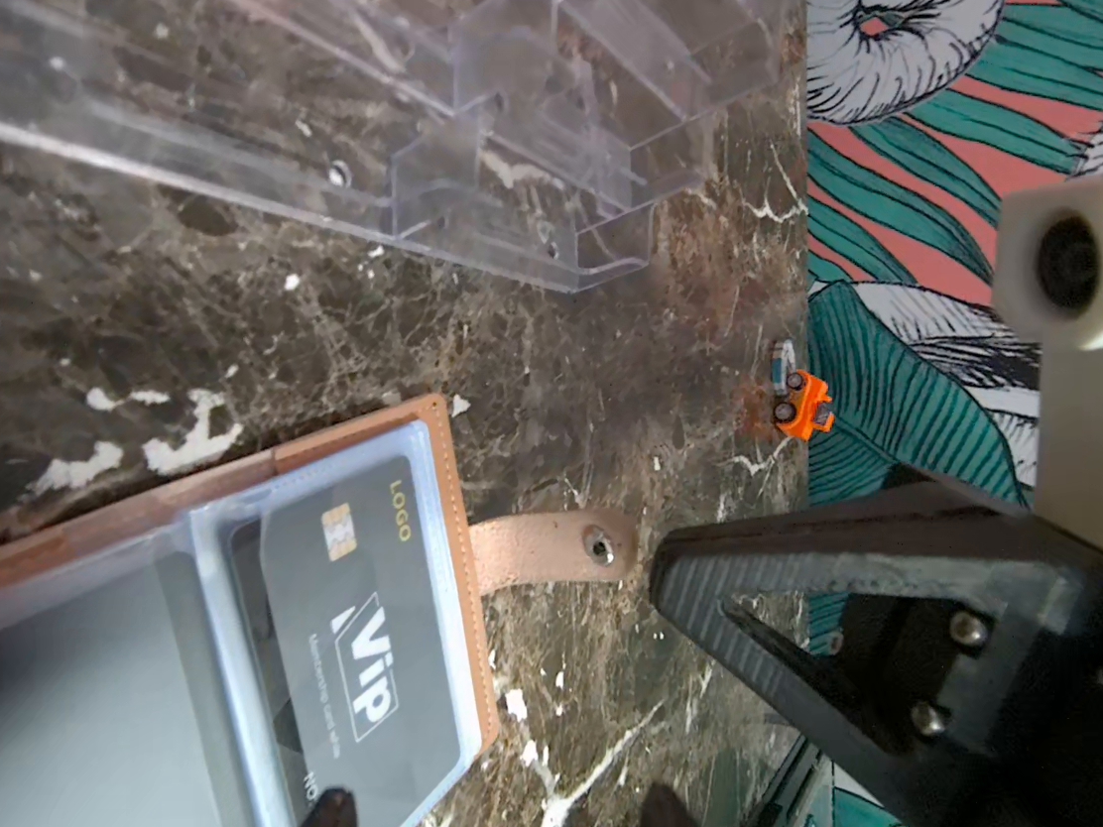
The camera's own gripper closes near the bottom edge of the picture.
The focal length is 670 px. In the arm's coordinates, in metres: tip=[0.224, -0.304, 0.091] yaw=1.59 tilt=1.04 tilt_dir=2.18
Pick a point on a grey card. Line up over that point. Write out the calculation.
Grey card: pixel (342, 549)
Spot straight below the gripper: (224, 721)
Error right in the picture ~ 0.029 m
Error up in the picture ~ 0.028 m
Picture right, in the arm's axes = (cos(yaw), sin(yaw)) = (cos(1.59), sin(1.59)) = (-0.019, 1.000)
Picture up, in the arm's axes = (-sin(yaw), cos(yaw)) = (-1.000, -0.019)
Move = error right * picture right + error up * picture up = 0.029 * (-0.019, 1.000) + 0.028 * (-1.000, -0.019) = (-0.029, 0.028) m
Goal = tip + move = (0.224, -0.304) + (-0.029, 0.028) = (0.195, -0.276) m
Distance to move = sqrt((-0.029)**2 + 0.028**2) = 0.040 m
Lined up before moving (within 0.02 m)? 0.040 >= 0.02, so no
